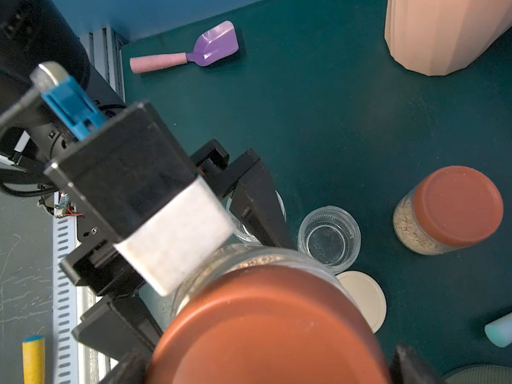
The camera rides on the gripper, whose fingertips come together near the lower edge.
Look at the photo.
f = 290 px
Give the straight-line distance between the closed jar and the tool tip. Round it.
About 30 cm

